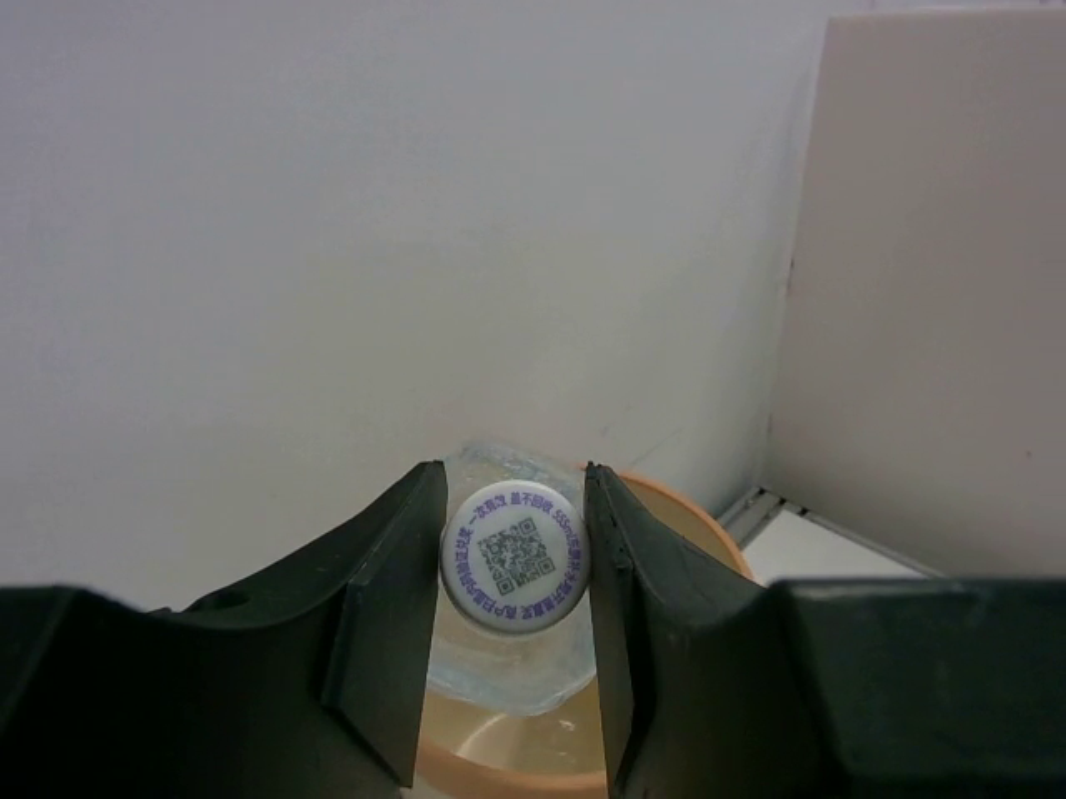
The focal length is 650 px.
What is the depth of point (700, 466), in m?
0.768
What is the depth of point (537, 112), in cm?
42.0
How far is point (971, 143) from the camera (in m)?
0.603
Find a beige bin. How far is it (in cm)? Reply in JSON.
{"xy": [460, 736], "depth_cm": 50.7}
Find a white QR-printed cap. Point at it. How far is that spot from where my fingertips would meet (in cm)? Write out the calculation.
Where the fingertips would meet: at (509, 481), depth ≈ 14.9 cm
White QR-printed cap: at (517, 558), depth ≈ 12.2 cm
Ahead = object depth - fingertip depth = 12.2 - 14.9 = -2.7 cm
Right of the fingertips ≈ 0.3 cm
Down from the fingertips ≈ 1.1 cm
Total distance = √(ahead² + right² + down²) = √((-2.7)² + 0.3² + 1.1²) = 2.9 cm
